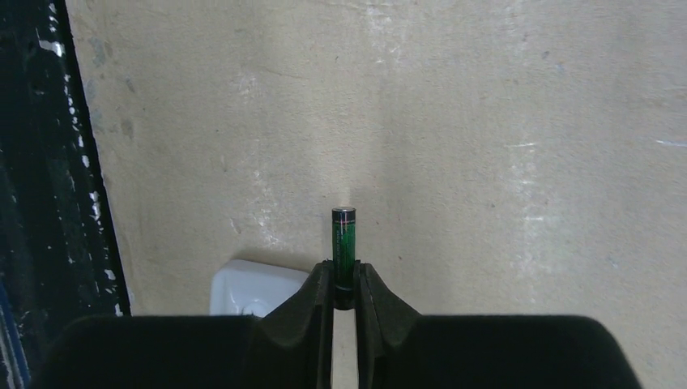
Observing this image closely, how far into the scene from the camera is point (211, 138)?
164 millimetres

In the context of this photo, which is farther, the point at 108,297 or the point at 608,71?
the point at 108,297

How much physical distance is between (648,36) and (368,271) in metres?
0.149

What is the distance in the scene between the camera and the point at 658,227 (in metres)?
0.155

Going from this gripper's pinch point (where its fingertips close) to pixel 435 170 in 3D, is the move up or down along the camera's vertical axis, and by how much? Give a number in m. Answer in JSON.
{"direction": "up", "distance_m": 0.039}

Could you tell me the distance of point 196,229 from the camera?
6.77 inches

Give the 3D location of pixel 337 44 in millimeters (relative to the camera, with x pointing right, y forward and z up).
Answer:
(-5, 152, 67)

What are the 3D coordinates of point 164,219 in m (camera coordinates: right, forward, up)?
(-0.091, 0.172, -0.010)

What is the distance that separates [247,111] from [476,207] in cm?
11.3

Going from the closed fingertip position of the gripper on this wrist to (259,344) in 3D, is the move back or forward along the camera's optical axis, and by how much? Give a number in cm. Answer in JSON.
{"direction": "back", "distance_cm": 11.5}

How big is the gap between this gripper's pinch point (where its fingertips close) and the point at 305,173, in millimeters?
45

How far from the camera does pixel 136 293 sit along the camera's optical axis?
181mm

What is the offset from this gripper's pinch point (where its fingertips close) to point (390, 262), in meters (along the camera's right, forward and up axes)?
(0.021, 0.018, -0.004)

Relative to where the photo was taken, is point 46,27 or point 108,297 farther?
point 108,297

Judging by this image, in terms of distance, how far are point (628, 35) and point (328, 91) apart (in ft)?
0.413

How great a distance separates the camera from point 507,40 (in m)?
0.146

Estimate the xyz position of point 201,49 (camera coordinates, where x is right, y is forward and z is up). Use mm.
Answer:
(-67, 157, 68)

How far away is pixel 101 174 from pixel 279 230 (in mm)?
93

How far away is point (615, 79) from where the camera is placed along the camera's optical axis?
0.479 ft

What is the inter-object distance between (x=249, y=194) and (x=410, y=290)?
8.9 centimetres

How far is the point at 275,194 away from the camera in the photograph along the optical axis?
0.165 metres

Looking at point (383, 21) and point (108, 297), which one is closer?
point (383, 21)

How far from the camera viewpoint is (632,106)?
0.483 feet

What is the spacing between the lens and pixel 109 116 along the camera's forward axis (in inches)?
6.53

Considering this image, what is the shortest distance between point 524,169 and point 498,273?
4.9 cm
